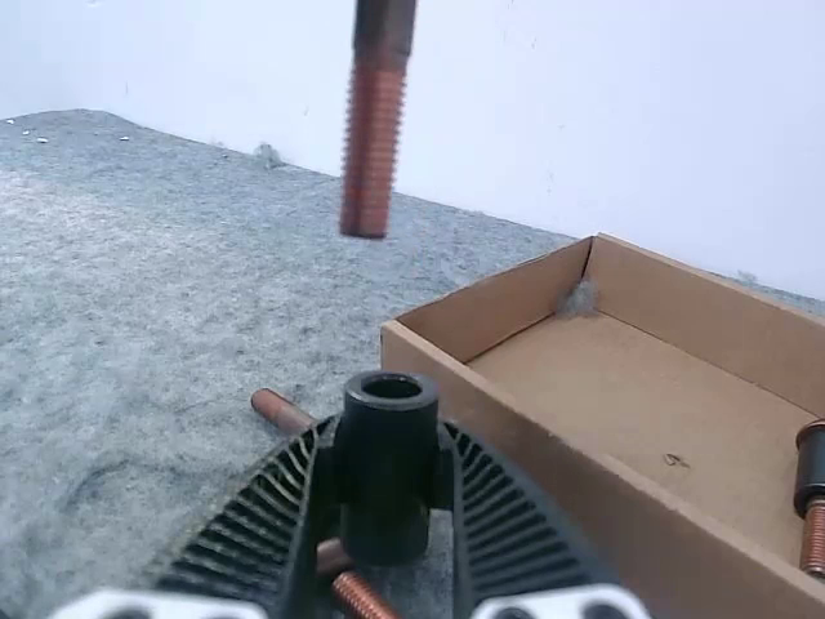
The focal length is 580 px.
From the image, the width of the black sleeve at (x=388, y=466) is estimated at 2.2 cm.
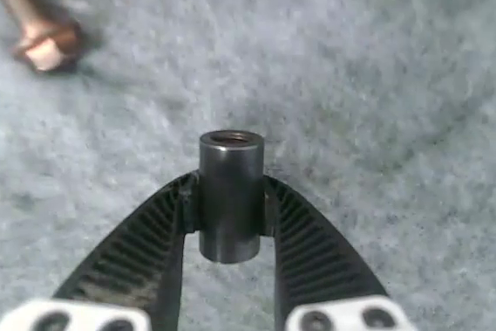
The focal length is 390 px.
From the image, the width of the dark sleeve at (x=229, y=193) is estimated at 1.9 cm.
